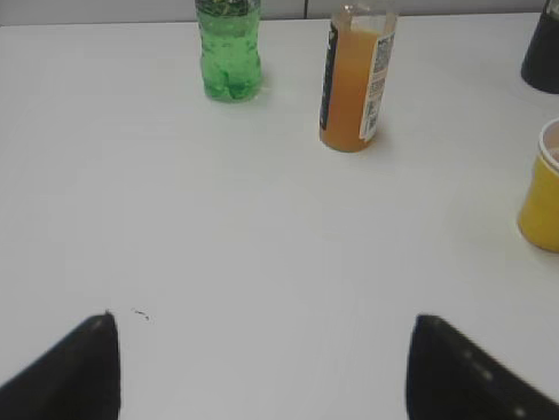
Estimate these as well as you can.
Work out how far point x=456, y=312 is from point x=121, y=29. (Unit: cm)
About 46.9 cm.
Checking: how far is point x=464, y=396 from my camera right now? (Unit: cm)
Around 9.3 cm.
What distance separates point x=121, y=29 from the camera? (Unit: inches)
24.8 in or so.
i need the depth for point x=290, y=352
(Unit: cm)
The camera is 36.9 cm from point x=290, y=352.
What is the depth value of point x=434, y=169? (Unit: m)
Roughly 0.501 m from the viewpoint.
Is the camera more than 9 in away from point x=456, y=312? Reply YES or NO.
YES
